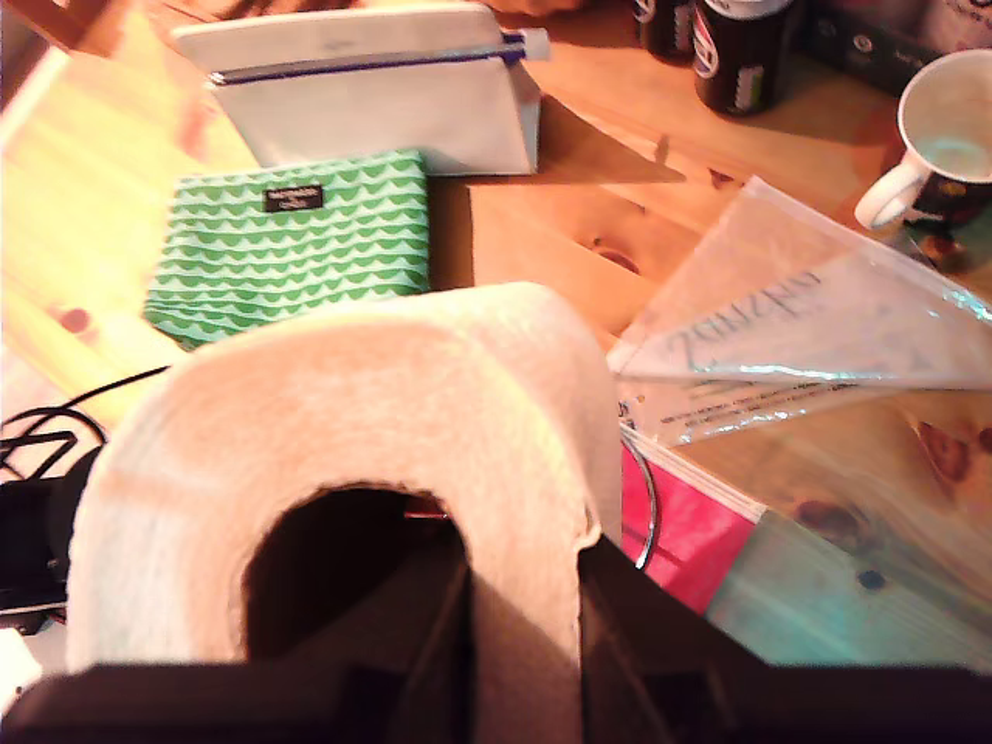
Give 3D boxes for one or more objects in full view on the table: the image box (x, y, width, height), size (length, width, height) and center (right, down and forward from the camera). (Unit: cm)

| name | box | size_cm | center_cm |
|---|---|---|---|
| green patterned pouch | [144, 150, 285, 199] | [21.8, 14.3, 5.4] | [-15.4, -9.0, 54.3] |

